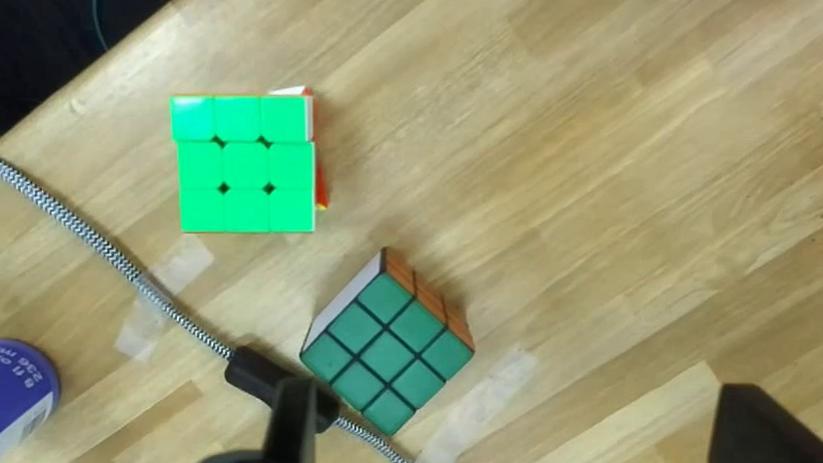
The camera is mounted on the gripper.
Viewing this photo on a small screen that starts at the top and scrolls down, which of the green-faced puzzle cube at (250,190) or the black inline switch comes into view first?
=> The green-faced puzzle cube
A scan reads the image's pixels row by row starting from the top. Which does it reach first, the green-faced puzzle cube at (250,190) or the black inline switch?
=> The green-faced puzzle cube
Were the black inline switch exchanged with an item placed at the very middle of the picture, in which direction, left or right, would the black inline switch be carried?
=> Right
